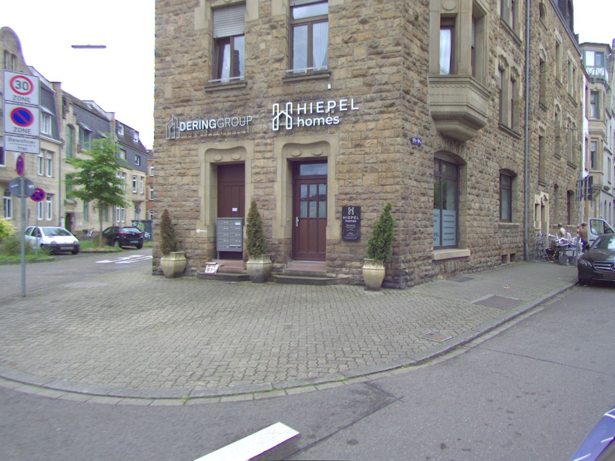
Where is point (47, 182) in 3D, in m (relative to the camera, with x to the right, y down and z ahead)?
(-22.38, -4.00, 32.96)

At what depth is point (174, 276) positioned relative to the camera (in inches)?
403

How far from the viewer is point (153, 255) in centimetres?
1092

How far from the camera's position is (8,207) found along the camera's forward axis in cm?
2934

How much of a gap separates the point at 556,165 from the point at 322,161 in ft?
48.2

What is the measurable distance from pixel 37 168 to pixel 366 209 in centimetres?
3363

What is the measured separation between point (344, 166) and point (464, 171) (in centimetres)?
456

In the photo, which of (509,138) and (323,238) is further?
(509,138)

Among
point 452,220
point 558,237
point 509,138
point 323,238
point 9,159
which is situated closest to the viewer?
point 323,238

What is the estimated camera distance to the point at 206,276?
10038 millimetres

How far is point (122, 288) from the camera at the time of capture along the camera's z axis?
8.66 meters

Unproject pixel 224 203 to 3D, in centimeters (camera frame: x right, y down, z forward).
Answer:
(-236, -73, 1081)

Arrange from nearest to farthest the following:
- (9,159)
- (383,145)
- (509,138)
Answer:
(383,145)
(509,138)
(9,159)

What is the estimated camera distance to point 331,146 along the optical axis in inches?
363

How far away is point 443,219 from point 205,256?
676cm

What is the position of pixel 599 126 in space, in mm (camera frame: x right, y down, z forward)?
(21019, -7211, 27192)

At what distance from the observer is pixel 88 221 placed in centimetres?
3908

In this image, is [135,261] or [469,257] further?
[135,261]

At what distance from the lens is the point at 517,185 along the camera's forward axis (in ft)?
49.8

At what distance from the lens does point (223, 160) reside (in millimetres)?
10319

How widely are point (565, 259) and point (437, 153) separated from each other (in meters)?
9.03

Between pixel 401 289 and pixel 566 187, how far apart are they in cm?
1708

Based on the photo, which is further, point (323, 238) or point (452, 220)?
point (452, 220)
